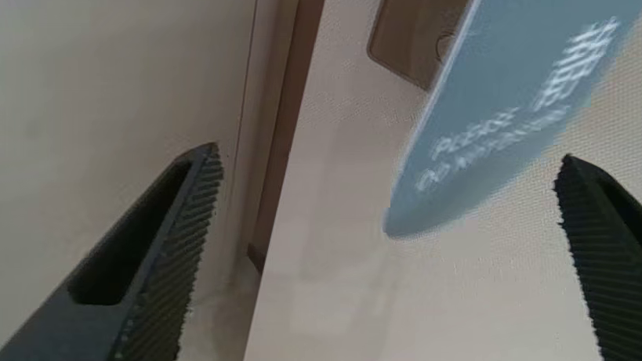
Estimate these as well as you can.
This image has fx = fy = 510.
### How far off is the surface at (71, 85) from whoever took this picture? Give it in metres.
0.61m

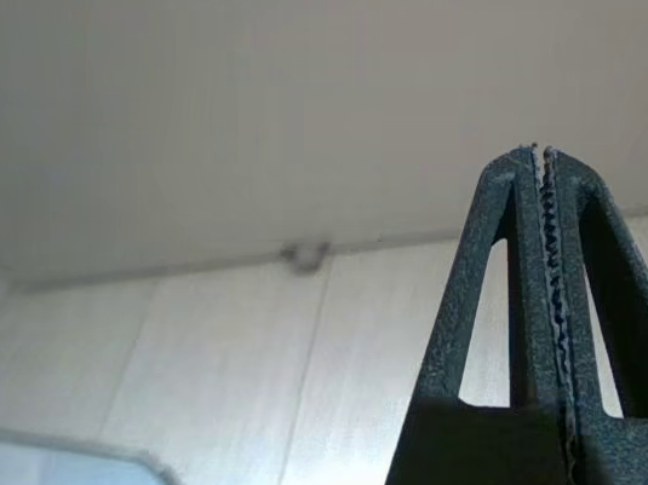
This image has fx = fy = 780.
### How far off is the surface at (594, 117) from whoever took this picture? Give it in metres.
0.79m

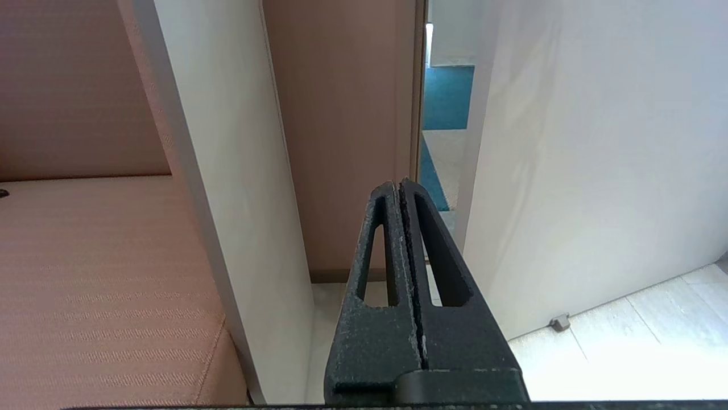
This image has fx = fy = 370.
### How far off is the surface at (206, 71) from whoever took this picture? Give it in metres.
0.46m

